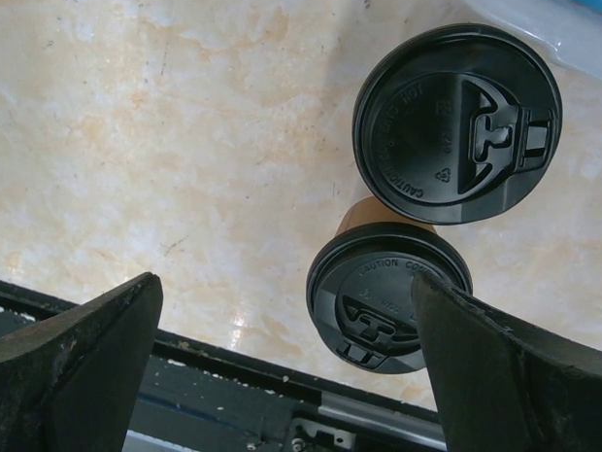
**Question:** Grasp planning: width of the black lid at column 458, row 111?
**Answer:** 0.084 m

